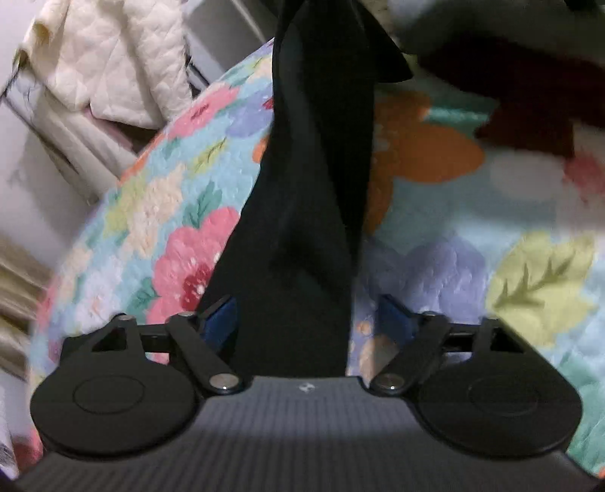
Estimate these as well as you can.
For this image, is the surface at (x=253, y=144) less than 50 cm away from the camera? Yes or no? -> yes
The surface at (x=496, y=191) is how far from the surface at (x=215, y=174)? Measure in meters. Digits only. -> 0.263
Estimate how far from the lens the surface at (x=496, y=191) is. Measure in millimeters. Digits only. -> 148
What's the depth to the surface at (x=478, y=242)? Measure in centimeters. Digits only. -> 13.9
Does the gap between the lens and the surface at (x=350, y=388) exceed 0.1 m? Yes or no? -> no
